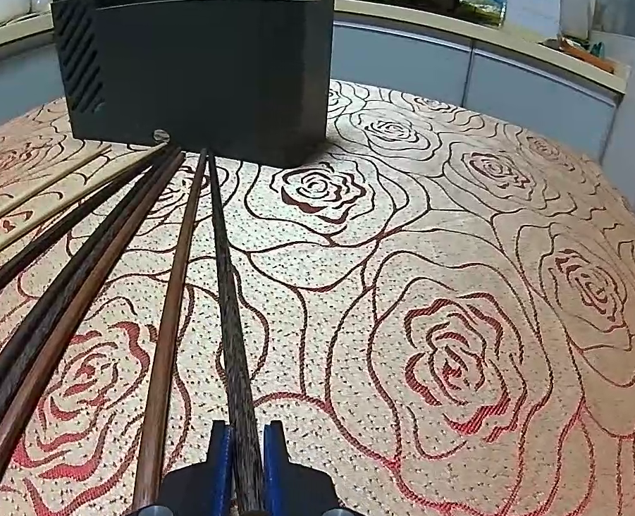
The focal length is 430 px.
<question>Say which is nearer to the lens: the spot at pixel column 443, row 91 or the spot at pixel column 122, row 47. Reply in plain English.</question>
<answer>It looks like the spot at pixel column 122, row 47 is nearer.</answer>
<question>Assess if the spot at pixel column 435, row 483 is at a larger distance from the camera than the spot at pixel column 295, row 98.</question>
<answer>No.</answer>
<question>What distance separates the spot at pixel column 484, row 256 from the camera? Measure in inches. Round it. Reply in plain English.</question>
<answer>About 9 in from the camera.</answer>
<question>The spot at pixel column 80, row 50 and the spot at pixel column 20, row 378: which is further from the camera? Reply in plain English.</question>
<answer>The spot at pixel column 80, row 50, by depth.</answer>
